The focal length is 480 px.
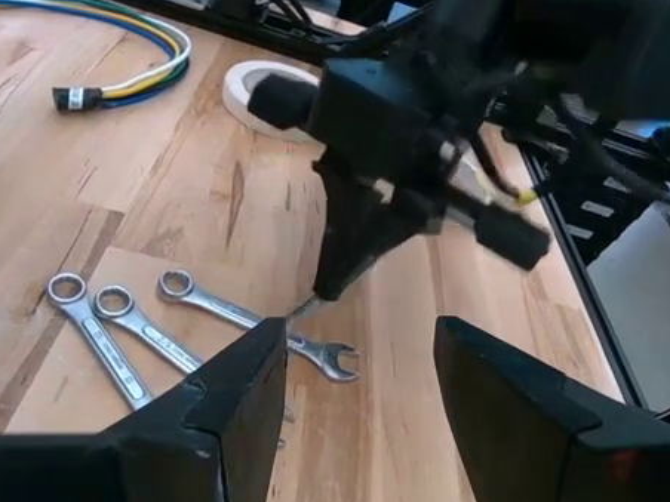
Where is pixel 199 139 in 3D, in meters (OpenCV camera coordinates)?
(-0.112, -0.092, 0.395)

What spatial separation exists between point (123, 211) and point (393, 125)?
0.673 ft

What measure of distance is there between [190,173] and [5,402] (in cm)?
20.1

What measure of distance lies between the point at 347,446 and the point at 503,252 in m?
0.13

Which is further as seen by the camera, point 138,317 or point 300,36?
point 300,36

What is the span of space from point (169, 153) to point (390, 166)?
0.23 metres

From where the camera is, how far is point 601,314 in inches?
15.60

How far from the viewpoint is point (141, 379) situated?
0.782 ft

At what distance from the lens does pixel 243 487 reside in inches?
2.75

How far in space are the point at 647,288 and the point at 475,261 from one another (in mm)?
1971

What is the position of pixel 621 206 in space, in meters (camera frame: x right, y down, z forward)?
(0.386, -0.060, 0.655)

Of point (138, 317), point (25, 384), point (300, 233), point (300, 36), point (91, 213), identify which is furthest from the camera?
point (300, 36)

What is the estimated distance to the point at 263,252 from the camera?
1.078 feet

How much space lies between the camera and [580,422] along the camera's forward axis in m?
0.06

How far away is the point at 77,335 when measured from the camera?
245 mm

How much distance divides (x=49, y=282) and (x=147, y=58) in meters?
0.29

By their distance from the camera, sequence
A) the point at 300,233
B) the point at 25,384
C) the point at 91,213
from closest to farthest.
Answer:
the point at 25,384 → the point at 91,213 → the point at 300,233

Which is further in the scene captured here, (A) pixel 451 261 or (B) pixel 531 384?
(A) pixel 451 261

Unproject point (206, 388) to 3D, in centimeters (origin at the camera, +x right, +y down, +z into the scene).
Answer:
(-1.9, 2.0, 7.0)

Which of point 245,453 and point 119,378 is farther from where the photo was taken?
point 119,378

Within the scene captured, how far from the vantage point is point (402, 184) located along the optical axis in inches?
9.80

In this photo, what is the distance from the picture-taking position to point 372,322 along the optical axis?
1.031 feet

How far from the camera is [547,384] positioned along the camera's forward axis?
7.2cm
